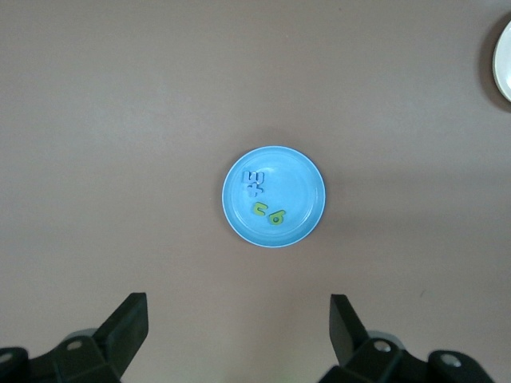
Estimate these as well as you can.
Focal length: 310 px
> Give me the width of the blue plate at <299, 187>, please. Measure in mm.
approx. 201 millimeters
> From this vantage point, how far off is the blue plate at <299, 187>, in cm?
approx. 61.8 centimeters
